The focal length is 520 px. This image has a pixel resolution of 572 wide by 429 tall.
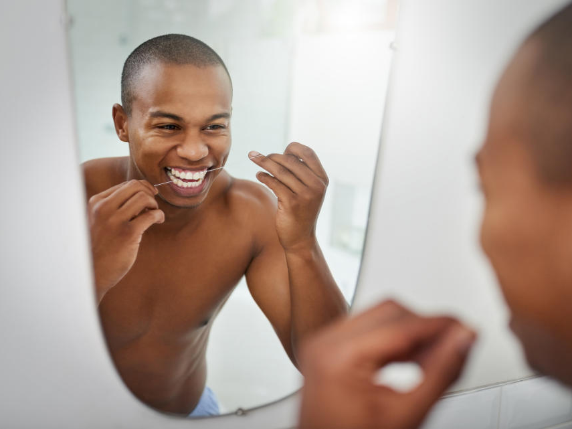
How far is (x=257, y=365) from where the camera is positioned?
806mm

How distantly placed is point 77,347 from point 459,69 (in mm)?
807

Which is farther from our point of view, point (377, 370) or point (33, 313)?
point (33, 313)

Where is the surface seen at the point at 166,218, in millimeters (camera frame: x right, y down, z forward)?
(-162, 5, 697)

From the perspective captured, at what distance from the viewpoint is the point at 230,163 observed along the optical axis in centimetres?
72

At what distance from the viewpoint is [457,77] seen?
969mm

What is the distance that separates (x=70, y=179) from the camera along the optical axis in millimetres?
661

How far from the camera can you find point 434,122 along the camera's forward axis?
3.18ft

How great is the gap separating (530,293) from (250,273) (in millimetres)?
456

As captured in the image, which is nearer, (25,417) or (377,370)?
(377,370)

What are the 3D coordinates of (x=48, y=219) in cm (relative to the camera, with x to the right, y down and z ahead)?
(-31, 1, 66)

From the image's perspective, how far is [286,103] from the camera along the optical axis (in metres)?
0.75

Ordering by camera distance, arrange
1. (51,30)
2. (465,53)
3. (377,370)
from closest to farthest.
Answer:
1. (377,370)
2. (51,30)
3. (465,53)

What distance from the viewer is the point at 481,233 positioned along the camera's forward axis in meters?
0.42

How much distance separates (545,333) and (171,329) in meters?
0.50

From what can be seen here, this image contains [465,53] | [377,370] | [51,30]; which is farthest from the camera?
[465,53]

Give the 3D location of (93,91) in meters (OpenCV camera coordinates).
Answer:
(-0.24, -0.15, 0.63)

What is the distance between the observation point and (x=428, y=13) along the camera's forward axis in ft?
2.99

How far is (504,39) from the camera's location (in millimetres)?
1010

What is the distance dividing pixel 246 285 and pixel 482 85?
1.99 feet

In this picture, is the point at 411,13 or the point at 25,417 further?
the point at 411,13

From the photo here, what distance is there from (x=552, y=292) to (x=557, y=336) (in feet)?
0.12

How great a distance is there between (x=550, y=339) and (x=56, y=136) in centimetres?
58
